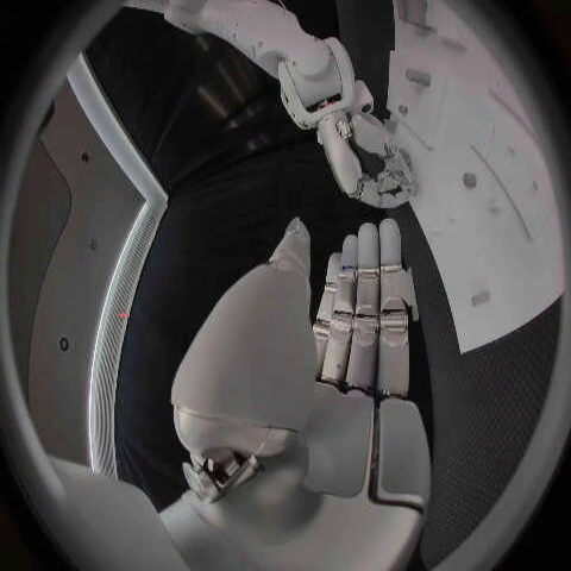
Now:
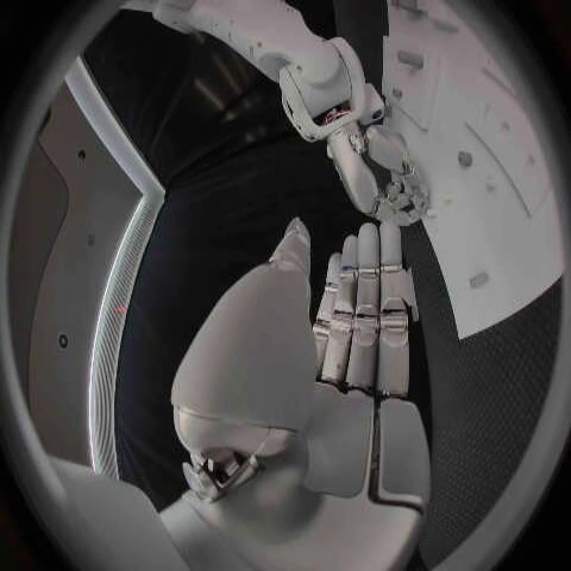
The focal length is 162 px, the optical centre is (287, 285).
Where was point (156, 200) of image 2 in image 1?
[158, 206]
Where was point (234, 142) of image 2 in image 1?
[237, 149]
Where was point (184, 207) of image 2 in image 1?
[187, 214]
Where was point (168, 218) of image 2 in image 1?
[170, 224]
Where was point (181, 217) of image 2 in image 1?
[183, 223]
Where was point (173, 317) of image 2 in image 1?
[174, 323]
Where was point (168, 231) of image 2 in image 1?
[170, 237]
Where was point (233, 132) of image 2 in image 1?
[236, 140]
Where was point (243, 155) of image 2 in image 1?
[245, 163]
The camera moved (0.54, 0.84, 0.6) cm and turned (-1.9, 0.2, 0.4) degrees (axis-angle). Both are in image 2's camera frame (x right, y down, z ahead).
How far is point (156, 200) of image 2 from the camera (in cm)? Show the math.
Same point in image 1: (158, 206)
Lens distortion: too large to triangulate
Estimated depth ≈ 125.8 cm
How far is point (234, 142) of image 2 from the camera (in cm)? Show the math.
Same point in image 1: (237, 149)
Lens distortion: too large to triangulate
Estimated depth ≈ 123.4 cm
